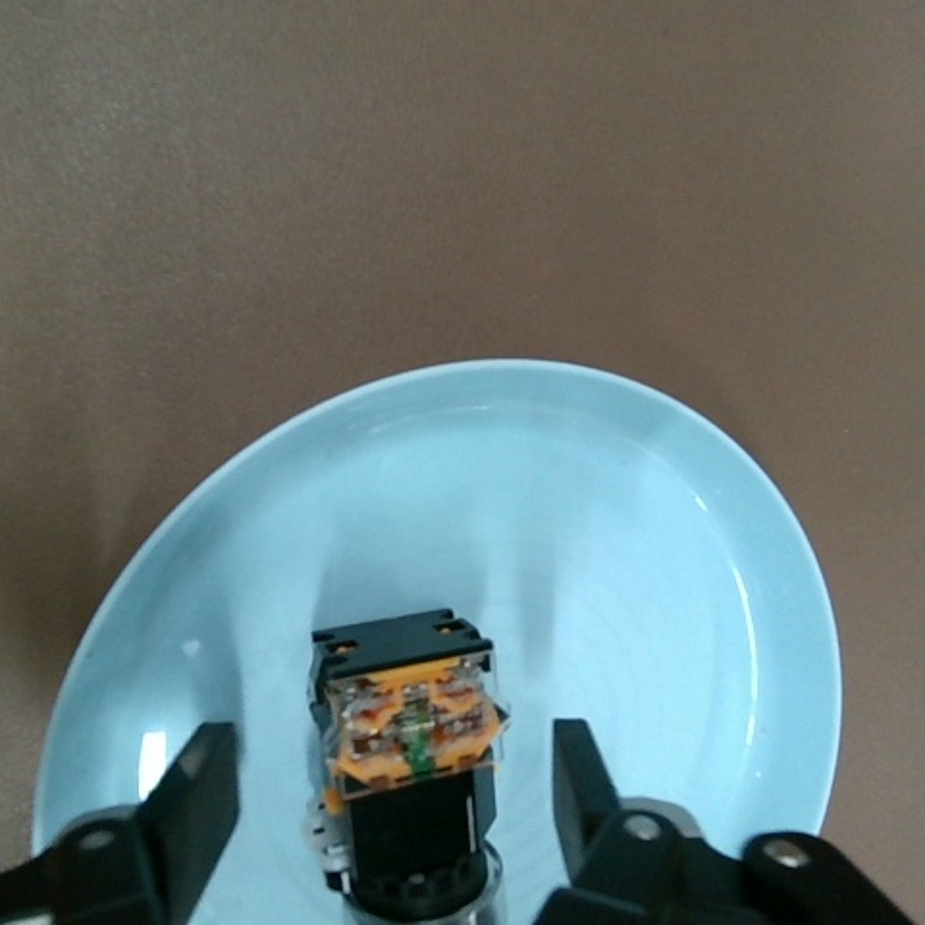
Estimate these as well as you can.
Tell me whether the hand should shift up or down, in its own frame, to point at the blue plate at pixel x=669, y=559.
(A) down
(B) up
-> (B)
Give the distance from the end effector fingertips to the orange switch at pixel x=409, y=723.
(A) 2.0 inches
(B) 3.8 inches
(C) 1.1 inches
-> (C)
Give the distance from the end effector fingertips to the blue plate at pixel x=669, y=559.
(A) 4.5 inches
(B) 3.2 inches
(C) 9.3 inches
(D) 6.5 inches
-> (B)
